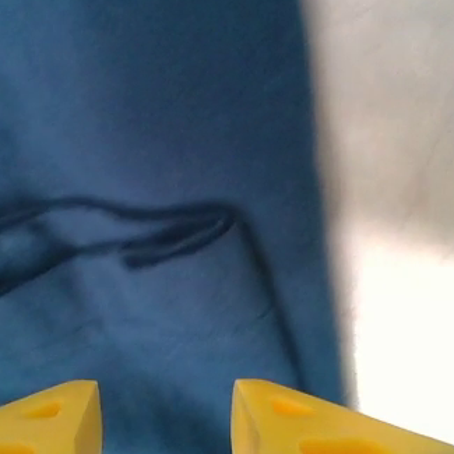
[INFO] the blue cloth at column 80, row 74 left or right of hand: left
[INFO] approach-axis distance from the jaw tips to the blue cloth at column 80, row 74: 4.4 centimetres
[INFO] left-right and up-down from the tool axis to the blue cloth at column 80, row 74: left: 1.7 centimetres; up: 4.6 centimetres
